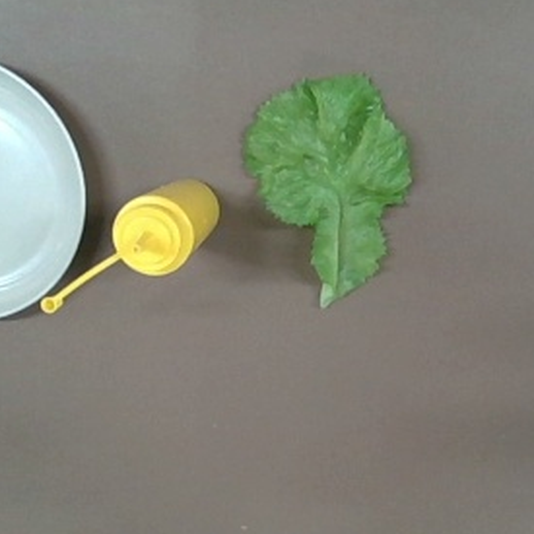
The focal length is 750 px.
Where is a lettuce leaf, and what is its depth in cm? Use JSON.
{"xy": [327, 158], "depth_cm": 54.8}
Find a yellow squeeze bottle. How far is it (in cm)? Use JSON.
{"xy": [167, 222], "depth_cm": 42.8}
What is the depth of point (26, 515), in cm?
64.7
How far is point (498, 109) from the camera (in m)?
0.548
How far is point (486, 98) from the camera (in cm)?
54.6
